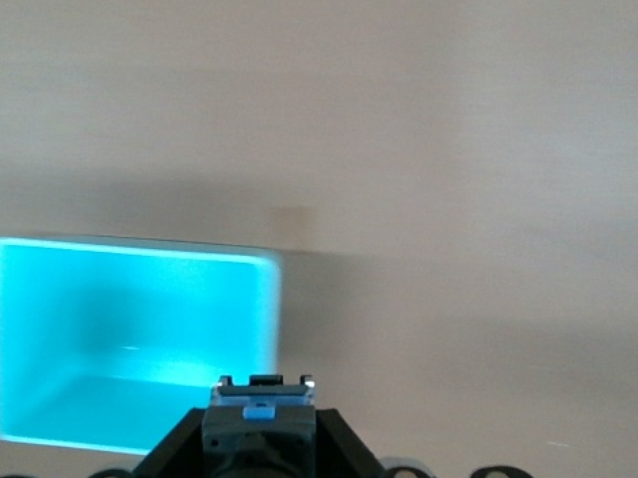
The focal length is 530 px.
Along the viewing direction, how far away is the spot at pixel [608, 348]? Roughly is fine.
0.32 meters
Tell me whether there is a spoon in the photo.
No, there isn't one.
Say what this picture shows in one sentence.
A bright cyan bin sits on a plain greyish-beige surface, with part of a dark gripper visible at the bottom edge.
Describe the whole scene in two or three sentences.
A bright cyan, open container with nothing clearly visible inside it sits at the left on a plain greyish-beige surface. Black gripper parts with a small blue piece reach in from the bottom edge and overlap the container's lower right corner. The rest of the surface is mostly bare, with soft shadows and a faint tan patch near the container.
